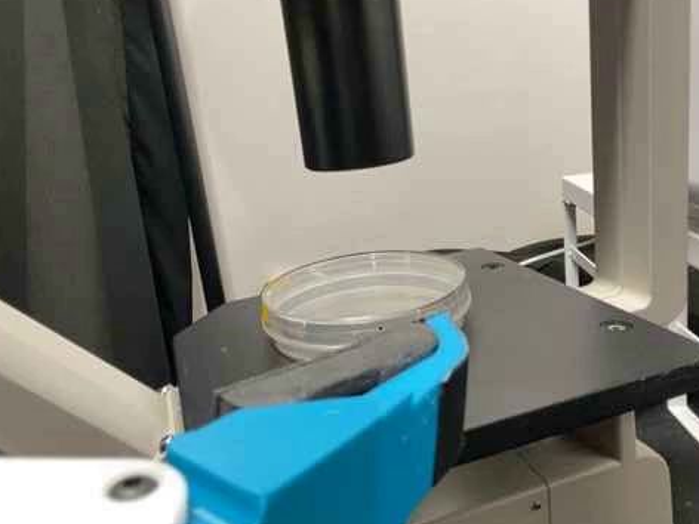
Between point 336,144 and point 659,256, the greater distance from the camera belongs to point 659,256.
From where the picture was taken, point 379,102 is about 9.5 inches away.
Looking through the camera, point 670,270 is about 11.4 inches away.
